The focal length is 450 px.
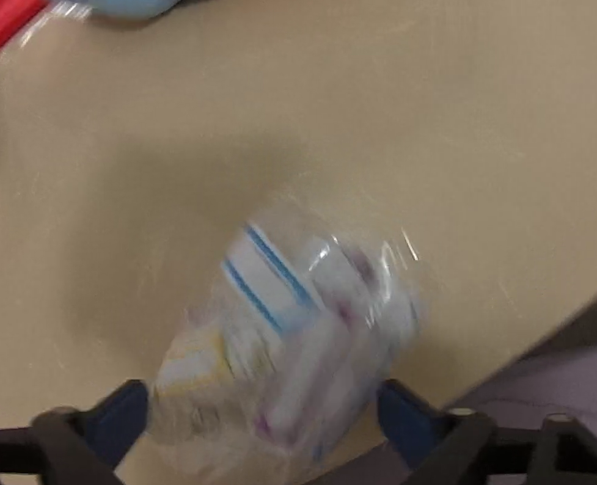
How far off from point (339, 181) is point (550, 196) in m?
0.088

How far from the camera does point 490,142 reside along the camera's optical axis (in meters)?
0.176

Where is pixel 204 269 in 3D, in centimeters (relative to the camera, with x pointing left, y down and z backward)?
(4.1, 1.2, -19.5)

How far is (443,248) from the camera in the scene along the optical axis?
6.70 inches

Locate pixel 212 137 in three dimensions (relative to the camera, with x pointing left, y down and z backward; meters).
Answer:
(0.041, -0.051, -0.214)

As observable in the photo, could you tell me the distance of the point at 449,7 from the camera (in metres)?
0.200

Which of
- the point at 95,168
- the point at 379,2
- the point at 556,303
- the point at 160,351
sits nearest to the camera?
the point at 556,303

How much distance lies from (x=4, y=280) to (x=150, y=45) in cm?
16.7

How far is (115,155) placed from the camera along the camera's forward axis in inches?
9.04

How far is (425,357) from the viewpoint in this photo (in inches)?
6.33

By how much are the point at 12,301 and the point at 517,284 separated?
25.9cm

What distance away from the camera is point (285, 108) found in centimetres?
20.7

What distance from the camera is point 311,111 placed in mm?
202

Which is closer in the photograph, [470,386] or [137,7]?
[470,386]

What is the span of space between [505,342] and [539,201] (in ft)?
0.190

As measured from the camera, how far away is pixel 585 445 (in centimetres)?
7.1

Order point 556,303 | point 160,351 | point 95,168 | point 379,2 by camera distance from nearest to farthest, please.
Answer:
point 556,303 → point 160,351 → point 379,2 → point 95,168

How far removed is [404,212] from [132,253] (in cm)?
12.6

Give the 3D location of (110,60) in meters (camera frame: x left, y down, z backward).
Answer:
(0.116, -0.118, -0.256)

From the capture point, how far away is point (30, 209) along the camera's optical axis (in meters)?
0.240

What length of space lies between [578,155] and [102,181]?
0.232m

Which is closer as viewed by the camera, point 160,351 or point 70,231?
point 160,351

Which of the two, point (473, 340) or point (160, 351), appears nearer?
point (473, 340)
